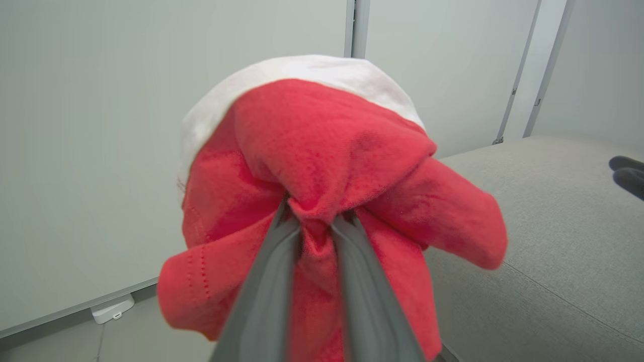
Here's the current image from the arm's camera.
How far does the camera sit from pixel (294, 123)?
3.4 inches from the camera.
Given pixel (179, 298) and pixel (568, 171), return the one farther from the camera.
Pixel (568, 171) is further.
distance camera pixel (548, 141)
I'd estimate 32.6 inches.
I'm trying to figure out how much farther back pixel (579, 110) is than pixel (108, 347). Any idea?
by 18.4 inches
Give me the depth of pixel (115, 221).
Roughly 21.8 inches.
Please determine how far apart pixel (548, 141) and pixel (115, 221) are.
That's roughly 51.6 inches.
